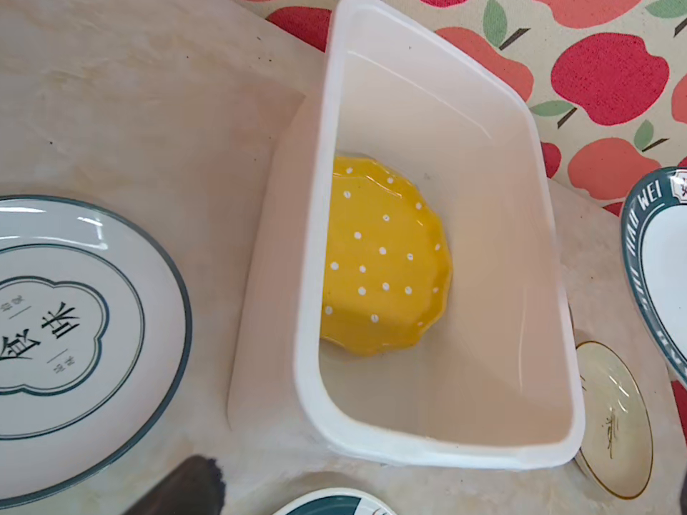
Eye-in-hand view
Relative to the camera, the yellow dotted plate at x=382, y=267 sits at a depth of 49.2 centimetres.
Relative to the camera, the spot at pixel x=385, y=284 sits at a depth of 48.7 centimetres.
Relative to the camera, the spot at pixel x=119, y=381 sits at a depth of 38.2 centimetres.
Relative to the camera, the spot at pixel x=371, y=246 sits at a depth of 49.6 centimetres.
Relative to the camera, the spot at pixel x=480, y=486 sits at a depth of 49.0 centimetres.
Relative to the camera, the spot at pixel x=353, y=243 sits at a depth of 48.8 centimetres.
